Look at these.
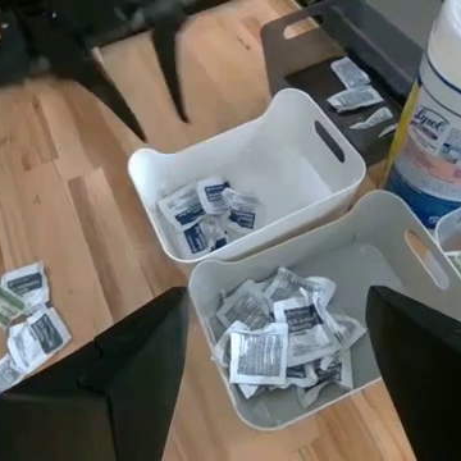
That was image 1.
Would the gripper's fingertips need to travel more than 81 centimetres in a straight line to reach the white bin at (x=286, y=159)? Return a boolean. False
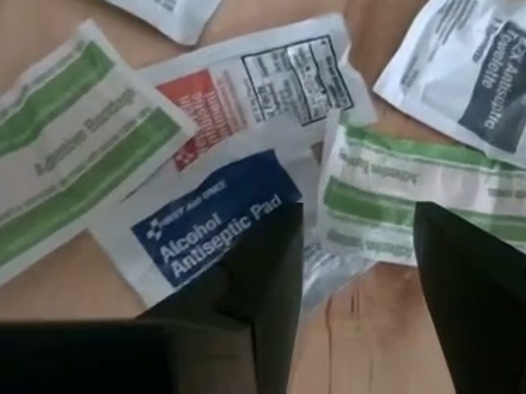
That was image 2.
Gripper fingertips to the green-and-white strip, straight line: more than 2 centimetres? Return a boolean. True
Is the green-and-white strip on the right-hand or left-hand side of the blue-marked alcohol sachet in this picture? right
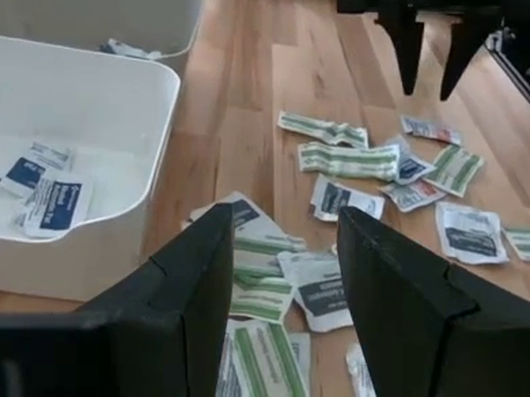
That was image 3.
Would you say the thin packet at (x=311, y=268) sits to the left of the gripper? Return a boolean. False
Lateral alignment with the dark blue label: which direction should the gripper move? left
